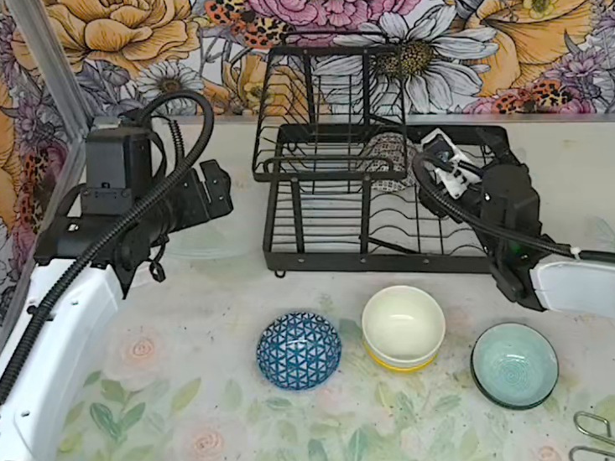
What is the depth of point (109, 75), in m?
1.202
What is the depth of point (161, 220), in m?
0.672
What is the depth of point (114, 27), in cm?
111.7
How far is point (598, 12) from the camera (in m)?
1.098
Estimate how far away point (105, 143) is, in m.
0.598
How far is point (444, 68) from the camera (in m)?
1.193
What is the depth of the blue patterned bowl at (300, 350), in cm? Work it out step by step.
Physical size ≈ 11.8 cm
Opposite edges: (262, 332), (337, 369)
Size in pixels = √((337 - 262)² + (369 - 332)²) = 84 px
Focal length ≈ 640 px
Distance from the camera = focal length · physical size / size in pixels = 640 · 11.8 / 84 = 89.9 cm
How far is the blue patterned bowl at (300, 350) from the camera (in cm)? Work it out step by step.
Physical size ≈ 11.2 cm
Opposite edges: (281, 387), (318, 314)
Size in pixels = √((318 - 281)² + (387 - 314)²) = 82 px
Distance from the camera = focal length · physical size / size in pixels = 640 · 11.2 / 82 = 87.4 cm
